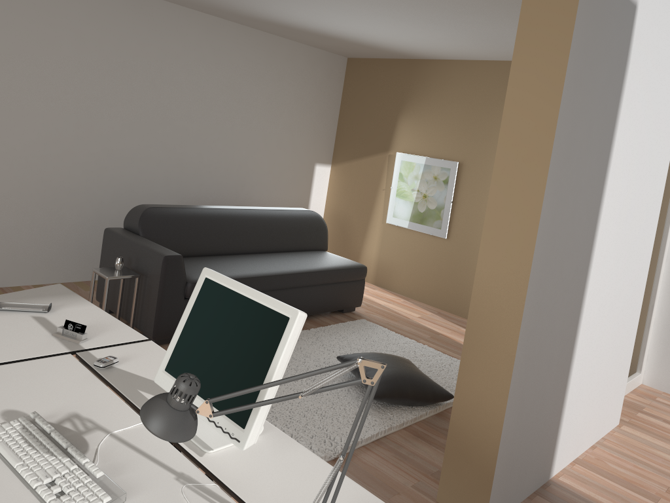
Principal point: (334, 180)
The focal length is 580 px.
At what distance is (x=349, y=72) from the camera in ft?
23.4

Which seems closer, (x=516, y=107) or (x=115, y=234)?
(x=516, y=107)

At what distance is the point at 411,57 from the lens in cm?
639

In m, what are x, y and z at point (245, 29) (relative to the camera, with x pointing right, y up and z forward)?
(-0.94, 1.57, 6.01)

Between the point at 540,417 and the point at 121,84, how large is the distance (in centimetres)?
424

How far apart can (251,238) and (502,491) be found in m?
3.11

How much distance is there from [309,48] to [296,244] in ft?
8.00

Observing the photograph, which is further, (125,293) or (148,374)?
(125,293)

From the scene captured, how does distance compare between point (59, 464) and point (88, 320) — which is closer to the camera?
point (59, 464)

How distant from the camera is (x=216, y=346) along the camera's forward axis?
1702 mm

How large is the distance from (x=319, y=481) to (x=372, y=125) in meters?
5.52

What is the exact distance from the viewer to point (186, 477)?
1468 millimetres

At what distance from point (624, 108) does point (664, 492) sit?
6.78 ft

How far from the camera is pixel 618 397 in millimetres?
3762

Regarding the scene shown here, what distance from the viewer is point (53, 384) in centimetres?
183

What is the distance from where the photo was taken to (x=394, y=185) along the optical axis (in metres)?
6.54

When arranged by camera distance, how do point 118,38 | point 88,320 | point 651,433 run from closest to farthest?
point 88,320, point 651,433, point 118,38

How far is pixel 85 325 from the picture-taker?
7.27 ft

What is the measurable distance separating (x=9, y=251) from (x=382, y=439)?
3.40 meters

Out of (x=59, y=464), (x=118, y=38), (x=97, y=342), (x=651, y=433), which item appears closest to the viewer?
(x=59, y=464)

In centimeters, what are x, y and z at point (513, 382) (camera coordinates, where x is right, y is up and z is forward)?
(78, -88, 251)

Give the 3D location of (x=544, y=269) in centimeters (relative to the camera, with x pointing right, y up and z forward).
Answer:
(93, -40, 255)

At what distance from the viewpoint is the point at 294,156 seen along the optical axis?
6.80 metres
